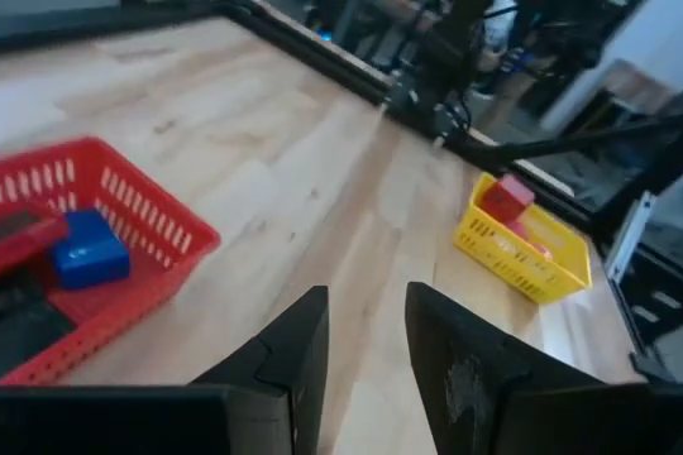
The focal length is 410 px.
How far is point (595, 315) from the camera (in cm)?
50.5
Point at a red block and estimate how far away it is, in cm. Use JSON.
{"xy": [506, 200], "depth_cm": 46.1}
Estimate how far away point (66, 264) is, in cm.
21.7
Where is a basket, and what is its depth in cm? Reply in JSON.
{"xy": [547, 278], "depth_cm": 43.9}
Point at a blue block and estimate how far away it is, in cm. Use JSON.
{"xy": [91, 257], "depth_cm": 22.5}
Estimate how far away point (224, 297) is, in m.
0.289
